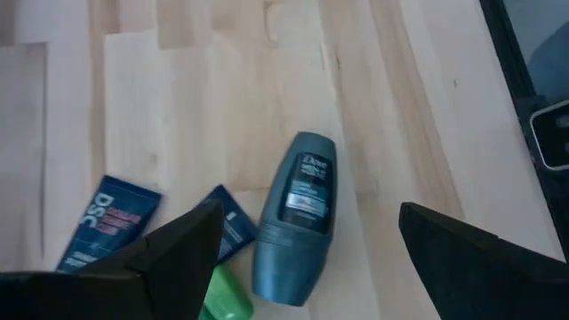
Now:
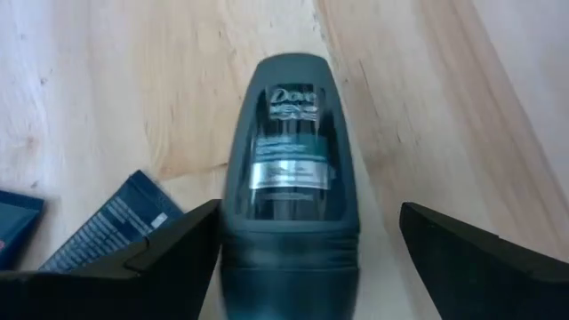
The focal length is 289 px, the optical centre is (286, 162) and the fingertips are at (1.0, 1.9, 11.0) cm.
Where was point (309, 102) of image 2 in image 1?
[323, 168]
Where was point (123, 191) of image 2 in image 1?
[211, 196]
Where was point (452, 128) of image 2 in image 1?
[410, 184]
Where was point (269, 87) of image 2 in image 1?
[303, 152]
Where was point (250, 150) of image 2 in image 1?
[288, 185]
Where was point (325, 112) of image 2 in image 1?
[329, 175]
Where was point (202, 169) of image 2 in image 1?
[258, 188]
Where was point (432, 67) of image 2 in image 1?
[402, 144]
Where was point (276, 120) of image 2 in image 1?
[304, 173]
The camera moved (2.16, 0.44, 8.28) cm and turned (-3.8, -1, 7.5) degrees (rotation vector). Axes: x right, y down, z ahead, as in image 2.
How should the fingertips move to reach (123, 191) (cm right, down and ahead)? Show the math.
Same point in image 1: (211, 196)
Lens distortion: small
Corrected for the turn = (211, 196) rotated by (3.8, 1, -7.5) degrees = (221, 186)
Parallax in x = 221 − 123 = 98 px
Pixels from centre = 221 − 286 = -65 px
Depth = (focal length × move right − pixels from centre × move ahead) ÷ parallax = (289 × 2.16 − (-65) × 8.28) ÷ 98 = (624.24 − (-538.2)) ÷ 98 = 1162.44 ÷ 98 = 11.9 cm
Right of the camera = (x − centre x) × depth ÷ focal length = (123 − 286) × 11.9 ÷ 289 = -6.7 cm
Down from the camera = (y − centre y) × depth ÷ focal length = (191 − 162) × 11.9 ÷ 289 = 1.2 cm
From the fingertips = (right, down, depth) − fingertips = (-6.7, 1.2, 11.9) − (1.0, 1.9, 11.0) = (-7.7, -0.7, 0.9) cm
Is that point where the fingertips would close? no
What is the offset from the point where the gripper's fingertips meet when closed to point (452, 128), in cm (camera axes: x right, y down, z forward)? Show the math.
Same point in image 1: (410, 184)
Lens distortion: small
Corrected for the turn = (410, 184) rotated by (3.8, 1, -7.5) degrees = (416, 148)
Parallax in x = 416 − 452 = -36 px
Pixels from centre = 416 − 286 = 130 px
Depth = (focal length × move right − pixels from centre × move ahead) ÷ parallax = (289 × 2.16 − 130 × 8.28) ÷ (-36) = (624.24 − 1076.4) ÷ (-36) = -452.16 ÷ (-36) = 12.6 cm
Right of the camera = (x − centre x) × depth ÷ focal length = (452 − 286) × 12.6 ÷ 289 = 7.2 cm
Down from the camera = (y − centre y) × depth ÷ focal length = (128 − 162) × 12.6 ÷ 289 = -1.5 cm
From the fingertips = (right, down, depth) − fingertips = (7.2, -1.5, 12.6) − (1.0, 1.9, 11.0) = (6.2, -3.4, 1.6) cm
Is that point where the fingertips would close? no
